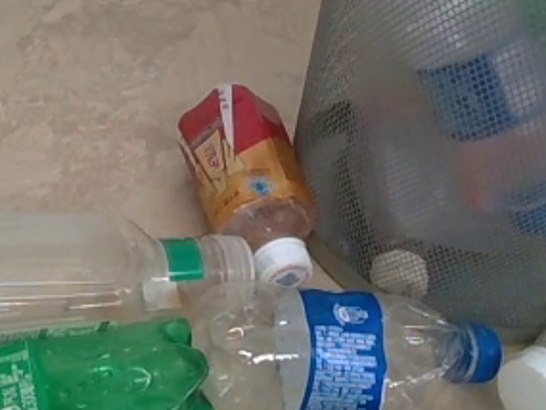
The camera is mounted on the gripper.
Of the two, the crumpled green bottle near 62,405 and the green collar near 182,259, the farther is the green collar.
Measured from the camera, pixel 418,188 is 38 cm away.
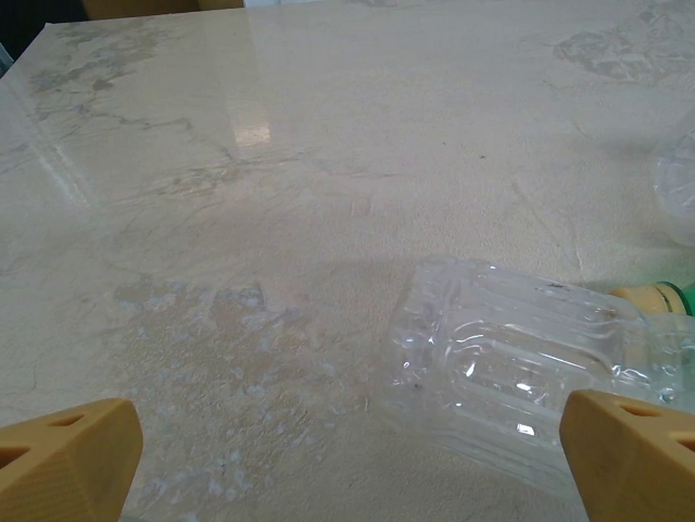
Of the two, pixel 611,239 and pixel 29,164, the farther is pixel 29,164.
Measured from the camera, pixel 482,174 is 24 cm away.
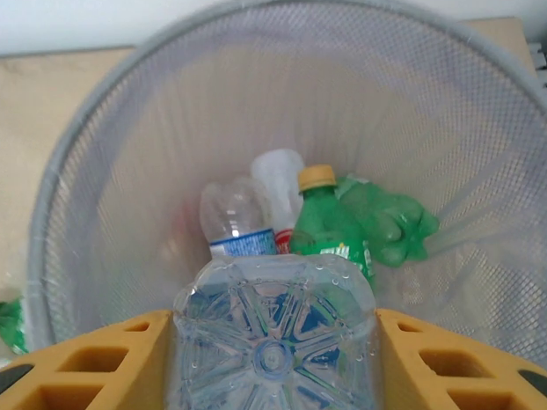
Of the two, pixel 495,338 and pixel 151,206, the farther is pixel 151,206.
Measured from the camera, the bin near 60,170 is 17 cm away.
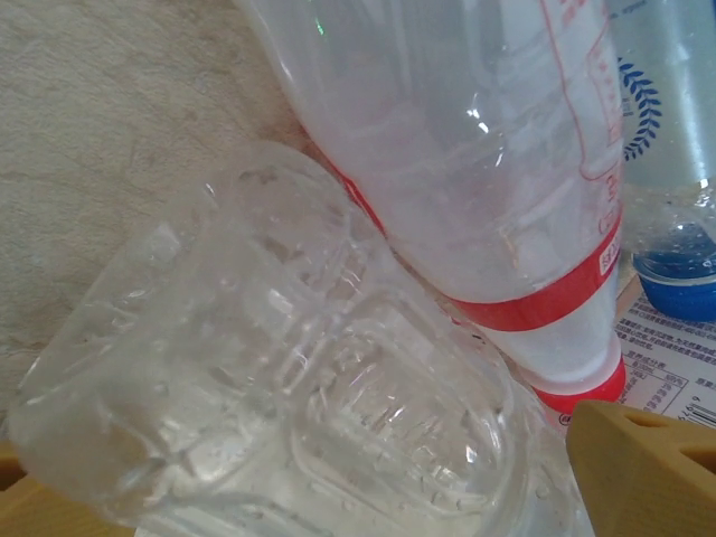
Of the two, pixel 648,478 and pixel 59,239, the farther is pixel 59,239.
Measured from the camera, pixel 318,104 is 7 cm away.
